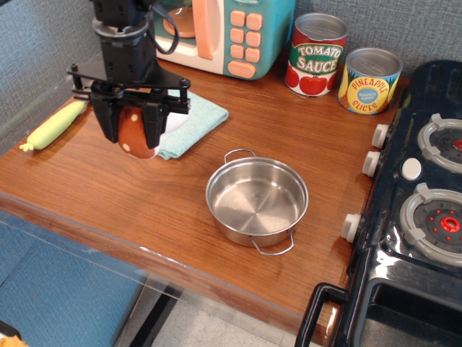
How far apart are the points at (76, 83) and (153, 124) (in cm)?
7.3
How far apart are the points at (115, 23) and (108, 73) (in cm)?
4.4
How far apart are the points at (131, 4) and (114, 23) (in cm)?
1.9
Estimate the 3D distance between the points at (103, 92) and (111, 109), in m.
0.018
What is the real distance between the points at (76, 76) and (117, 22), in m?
0.074
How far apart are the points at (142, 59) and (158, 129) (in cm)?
6.0
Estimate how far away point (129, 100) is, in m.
0.369
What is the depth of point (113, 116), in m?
0.384
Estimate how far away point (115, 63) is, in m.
0.339
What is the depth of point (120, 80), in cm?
34.9
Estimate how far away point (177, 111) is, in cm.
36.9
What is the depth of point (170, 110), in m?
0.369
